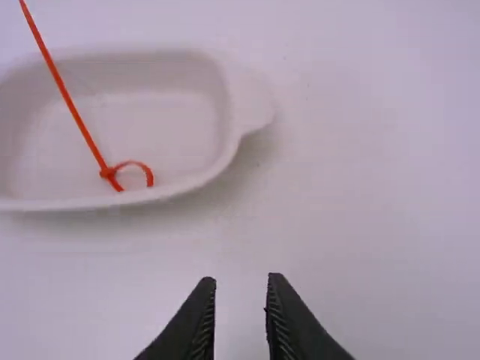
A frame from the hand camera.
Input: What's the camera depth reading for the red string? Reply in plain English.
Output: Judging by eye, the red string is 8.8 inches from the camera.
